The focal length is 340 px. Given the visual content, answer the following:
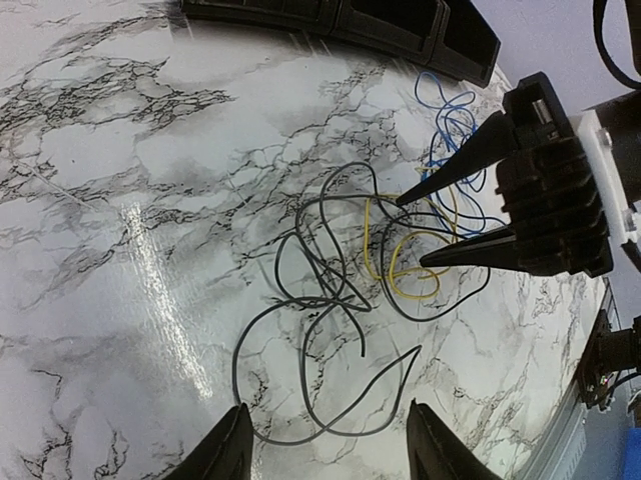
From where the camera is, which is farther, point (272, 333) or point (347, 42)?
point (347, 42)

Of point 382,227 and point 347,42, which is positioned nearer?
point 382,227

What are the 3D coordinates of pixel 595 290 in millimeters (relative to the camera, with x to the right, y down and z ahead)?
(454, 74, 444)

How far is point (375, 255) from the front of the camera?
22.2 centimetres

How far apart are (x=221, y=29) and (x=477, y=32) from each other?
317mm

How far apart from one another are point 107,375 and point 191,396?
0.042m

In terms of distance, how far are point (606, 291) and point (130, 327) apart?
2.412ft

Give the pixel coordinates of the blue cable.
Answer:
(451,120)

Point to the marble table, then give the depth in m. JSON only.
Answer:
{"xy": [121, 200], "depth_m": 0.152}

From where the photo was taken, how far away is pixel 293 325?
0.588ft

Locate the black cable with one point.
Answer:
[318,301]

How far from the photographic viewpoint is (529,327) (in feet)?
0.971

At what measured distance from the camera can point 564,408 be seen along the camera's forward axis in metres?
0.300

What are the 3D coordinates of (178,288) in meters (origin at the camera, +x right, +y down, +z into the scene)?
(-0.073, 0.021, 0.155)

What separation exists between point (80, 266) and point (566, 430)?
0.484 meters

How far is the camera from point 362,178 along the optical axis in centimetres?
23.8

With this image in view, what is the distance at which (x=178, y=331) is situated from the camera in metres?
0.149

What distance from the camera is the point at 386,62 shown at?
31.2 cm

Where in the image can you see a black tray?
(401,24)

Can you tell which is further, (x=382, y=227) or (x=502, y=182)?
(x=382, y=227)

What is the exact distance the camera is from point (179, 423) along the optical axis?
13.4 centimetres
